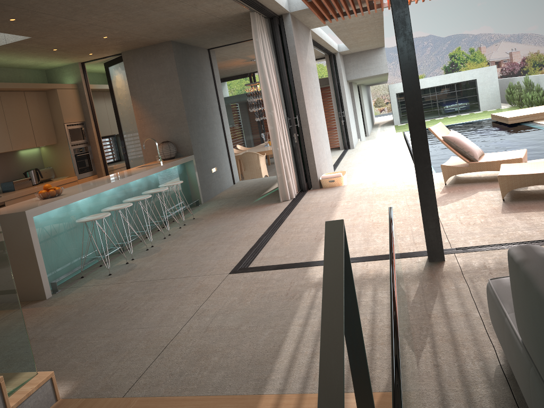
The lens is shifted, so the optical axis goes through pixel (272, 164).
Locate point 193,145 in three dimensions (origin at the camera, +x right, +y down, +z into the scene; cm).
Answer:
(-143, -35, 850)

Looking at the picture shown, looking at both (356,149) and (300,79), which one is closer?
(300,79)

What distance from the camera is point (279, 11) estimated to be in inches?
294

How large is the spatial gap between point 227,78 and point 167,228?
37.1 feet

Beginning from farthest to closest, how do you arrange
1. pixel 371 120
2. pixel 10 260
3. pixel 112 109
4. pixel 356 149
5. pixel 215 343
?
1. pixel 371 120
2. pixel 356 149
3. pixel 112 109
4. pixel 10 260
5. pixel 215 343

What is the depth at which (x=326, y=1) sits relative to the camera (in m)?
6.64

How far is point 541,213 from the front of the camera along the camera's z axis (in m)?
4.57

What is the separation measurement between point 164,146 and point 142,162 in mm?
1100

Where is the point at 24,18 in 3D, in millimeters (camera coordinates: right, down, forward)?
(-2821, -1662, 5355)

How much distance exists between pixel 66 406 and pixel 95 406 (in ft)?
0.65

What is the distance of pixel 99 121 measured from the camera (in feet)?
31.8

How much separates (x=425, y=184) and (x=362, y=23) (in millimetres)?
7327

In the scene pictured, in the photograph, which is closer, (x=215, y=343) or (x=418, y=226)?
(x=215, y=343)

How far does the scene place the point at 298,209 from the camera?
6.74 meters

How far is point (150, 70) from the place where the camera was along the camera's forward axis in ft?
27.6

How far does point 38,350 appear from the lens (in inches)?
136

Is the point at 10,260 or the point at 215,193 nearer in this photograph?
the point at 10,260

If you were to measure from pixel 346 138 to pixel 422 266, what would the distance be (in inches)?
484

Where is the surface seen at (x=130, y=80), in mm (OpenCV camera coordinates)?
(-2577, -1531, 8545)

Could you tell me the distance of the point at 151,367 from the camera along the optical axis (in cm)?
291

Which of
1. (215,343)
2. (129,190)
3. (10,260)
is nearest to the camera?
(215,343)

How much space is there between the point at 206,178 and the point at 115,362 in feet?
19.3

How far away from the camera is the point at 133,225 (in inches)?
259
